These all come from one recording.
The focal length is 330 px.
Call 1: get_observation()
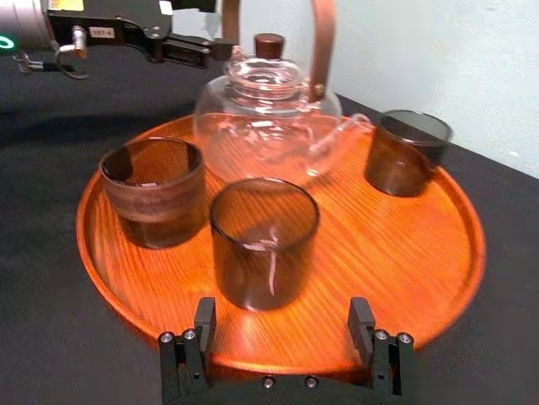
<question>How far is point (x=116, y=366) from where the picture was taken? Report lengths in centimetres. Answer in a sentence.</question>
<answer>Measured from the camera, point (x=116, y=366) is 18 cm away.</answer>
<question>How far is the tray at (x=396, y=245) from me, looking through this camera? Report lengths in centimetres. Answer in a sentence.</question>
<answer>The tray at (x=396, y=245) lies at roughly 26 cm from the camera.</answer>
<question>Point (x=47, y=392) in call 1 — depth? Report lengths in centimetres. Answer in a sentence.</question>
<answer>The distance between the lens and point (x=47, y=392) in call 1 is 17 cm.</answer>
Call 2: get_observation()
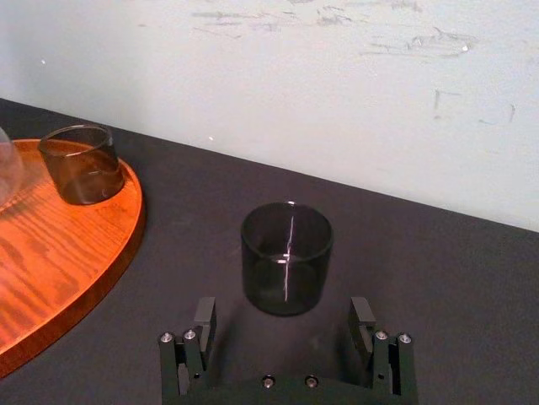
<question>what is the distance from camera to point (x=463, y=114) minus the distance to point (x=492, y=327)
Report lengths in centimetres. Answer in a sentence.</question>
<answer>Seen from the camera, point (x=463, y=114) lies further off than point (x=492, y=327) by about 7 cm.</answer>
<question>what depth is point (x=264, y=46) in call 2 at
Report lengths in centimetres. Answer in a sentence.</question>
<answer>From where the picture was taken, point (x=264, y=46) in call 2 is about 36 cm away.</answer>
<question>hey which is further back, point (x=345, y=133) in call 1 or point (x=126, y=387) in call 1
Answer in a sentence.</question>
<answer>Between point (x=345, y=133) in call 1 and point (x=126, y=387) in call 1, the greater distance from the camera belongs to point (x=345, y=133) in call 1.</answer>
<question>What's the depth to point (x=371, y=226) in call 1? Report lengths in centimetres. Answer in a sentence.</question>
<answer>The distance from the camera to point (x=371, y=226) in call 1 is 28 cm.</answer>
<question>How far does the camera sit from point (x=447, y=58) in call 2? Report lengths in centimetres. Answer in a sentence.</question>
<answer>The estimated depth of point (x=447, y=58) in call 2 from the camera is 30 cm.</answer>
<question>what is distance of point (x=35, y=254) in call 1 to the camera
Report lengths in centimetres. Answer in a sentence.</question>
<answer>Seen from the camera, point (x=35, y=254) in call 1 lies at a depth of 24 cm.</answer>
